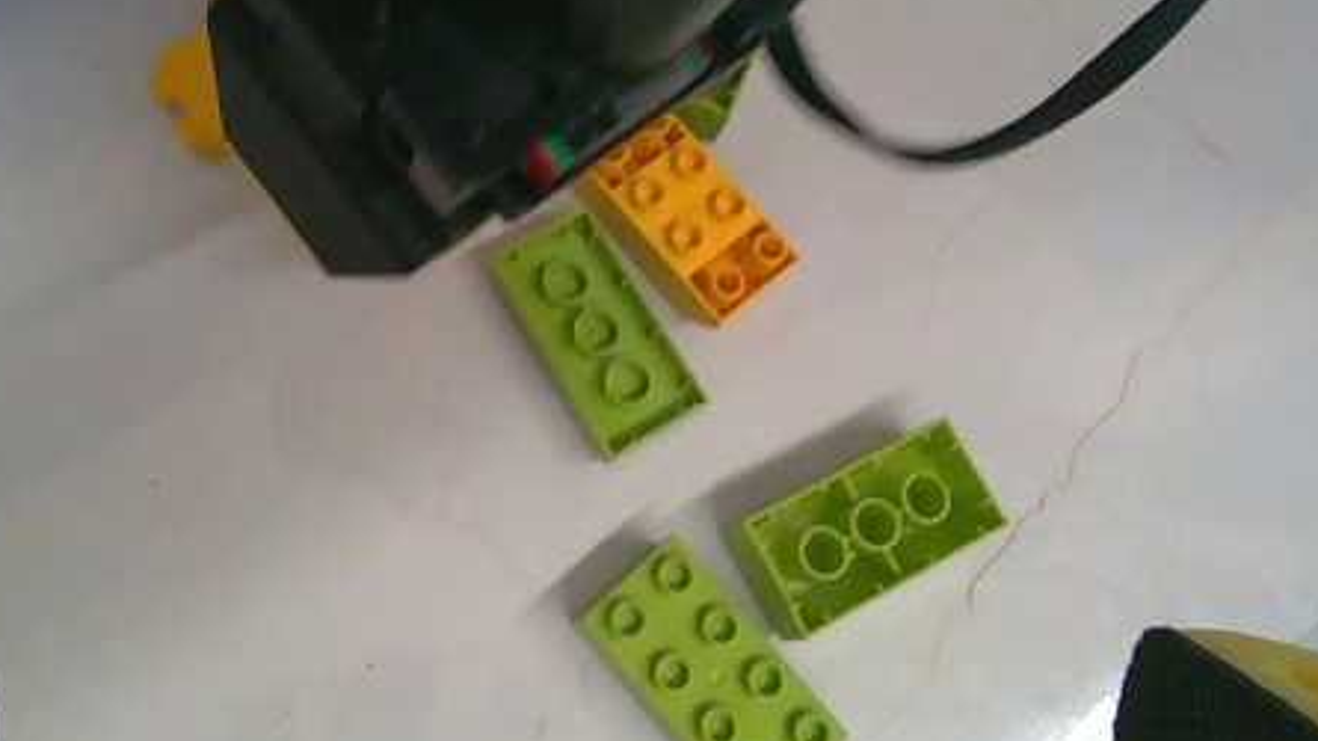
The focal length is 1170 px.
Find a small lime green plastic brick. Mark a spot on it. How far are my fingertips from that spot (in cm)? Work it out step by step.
Where the fingertips would meet: pixel (548, 693), depth ≈ 9.4 cm
Small lime green plastic brick: pixel (667, 629), depth ≈ 28.1 cm
Forward = object depth − fingertip depth = 28.1 − 9.4 = 18.7 cm
Right of the fingertips ≈ 3.2 cm
Down from the fingertips ≈ 5.5 cm
Distance = √(forward² + right² + down²) = √(18.7² + 3.2² + 5.5²) = 19.8 cm
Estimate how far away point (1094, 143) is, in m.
0.37
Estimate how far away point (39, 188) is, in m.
0.32
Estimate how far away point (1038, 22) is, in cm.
37.9
